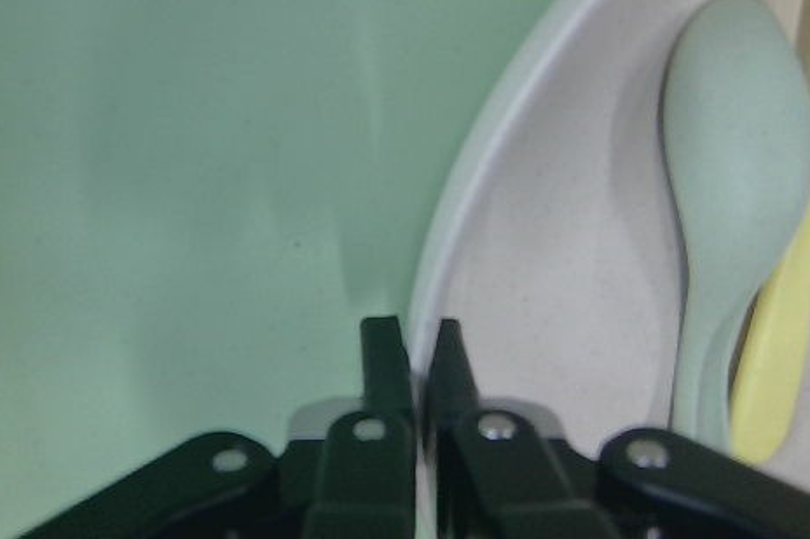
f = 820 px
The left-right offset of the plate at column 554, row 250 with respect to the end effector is 1.3 in to the right.
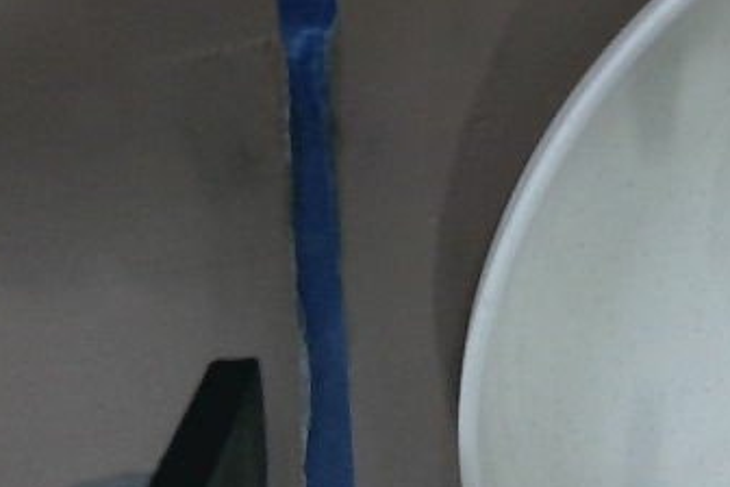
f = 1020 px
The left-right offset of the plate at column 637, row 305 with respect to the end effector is 1.1 in to the right.
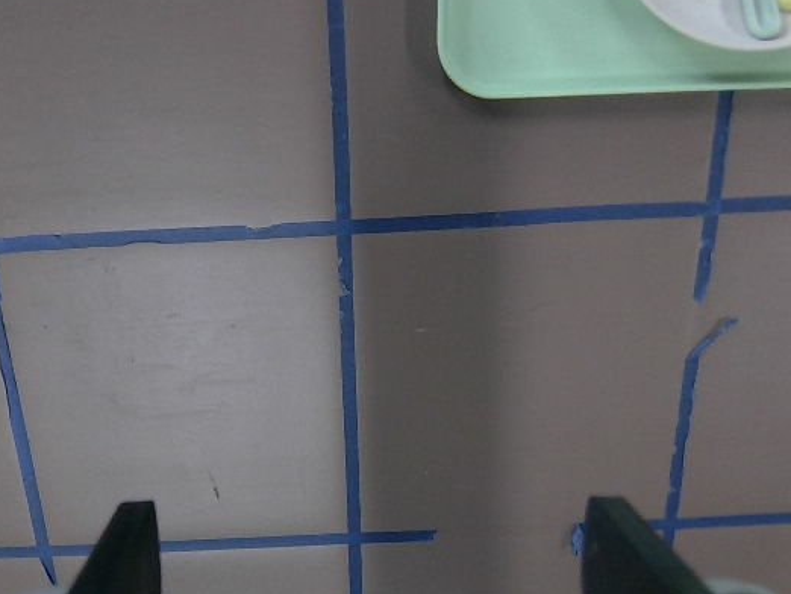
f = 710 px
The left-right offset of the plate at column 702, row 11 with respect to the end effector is 8.3 in to the right.
